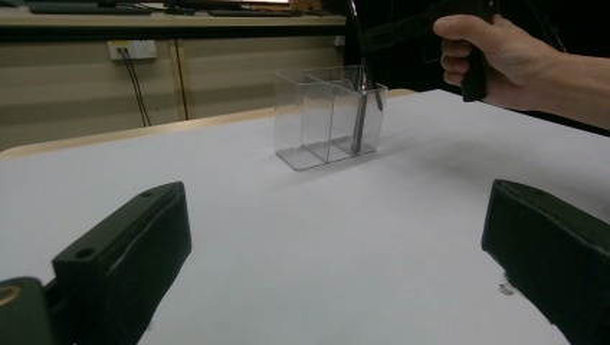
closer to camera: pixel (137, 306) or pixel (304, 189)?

pixel (137, 306)

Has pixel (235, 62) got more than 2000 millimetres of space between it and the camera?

nope

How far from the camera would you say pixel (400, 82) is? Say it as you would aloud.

one thousand four hundred seven millimetres

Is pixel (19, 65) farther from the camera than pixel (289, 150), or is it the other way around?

pixel (19, 65)

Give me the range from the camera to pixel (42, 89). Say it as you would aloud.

one thousand one hundred seventy-three millimetres

